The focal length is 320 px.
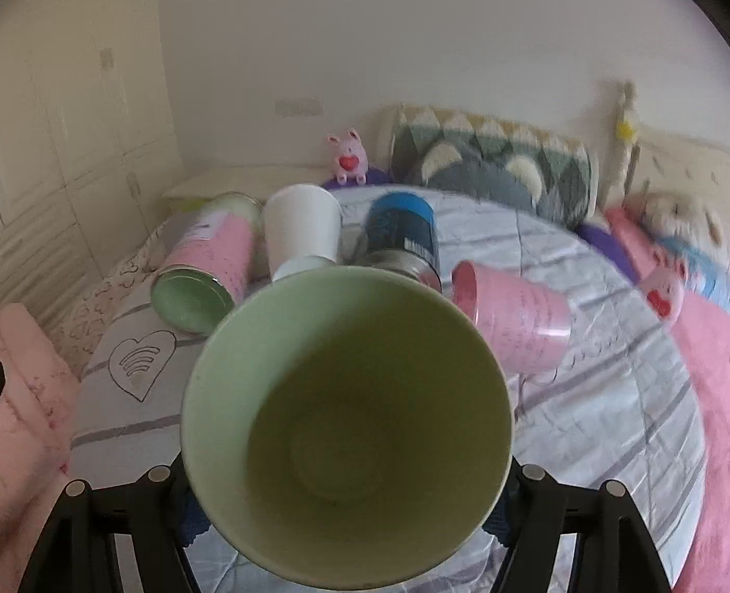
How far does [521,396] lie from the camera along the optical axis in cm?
17.3

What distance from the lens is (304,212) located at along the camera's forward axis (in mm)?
235

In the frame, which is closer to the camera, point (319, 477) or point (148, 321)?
point (319, 477)

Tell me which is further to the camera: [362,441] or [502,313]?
[502,313]

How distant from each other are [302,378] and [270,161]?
157.8 centimetres

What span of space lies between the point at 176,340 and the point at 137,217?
181.4cm

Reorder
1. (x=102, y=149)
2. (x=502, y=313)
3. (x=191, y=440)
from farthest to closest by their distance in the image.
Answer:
(x=102, y=149), (x=502, y=313), (x=191, y=440)

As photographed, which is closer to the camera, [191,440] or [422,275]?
[191,440]

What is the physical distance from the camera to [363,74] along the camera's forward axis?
3.394 feet

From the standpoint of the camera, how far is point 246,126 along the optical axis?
1369mm

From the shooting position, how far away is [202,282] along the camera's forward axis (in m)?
0.185

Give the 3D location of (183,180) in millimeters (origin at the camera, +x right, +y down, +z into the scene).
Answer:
(-1142, -781, 1722)

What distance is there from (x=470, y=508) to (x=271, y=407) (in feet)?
0.238

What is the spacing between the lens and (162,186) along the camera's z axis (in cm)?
158.6

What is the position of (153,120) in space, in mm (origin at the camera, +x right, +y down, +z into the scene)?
(-1186, -1073, 1348)

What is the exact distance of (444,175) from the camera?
2.772 ft

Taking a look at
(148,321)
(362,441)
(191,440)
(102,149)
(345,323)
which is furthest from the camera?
(102,149)

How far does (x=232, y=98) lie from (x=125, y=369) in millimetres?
1611

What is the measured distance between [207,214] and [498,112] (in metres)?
1.102

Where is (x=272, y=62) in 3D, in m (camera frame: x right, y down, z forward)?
(-0.388, -1.073, 1.115)

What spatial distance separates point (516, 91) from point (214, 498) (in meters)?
1.250

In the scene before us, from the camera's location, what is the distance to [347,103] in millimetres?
1138

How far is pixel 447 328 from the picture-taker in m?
0.086
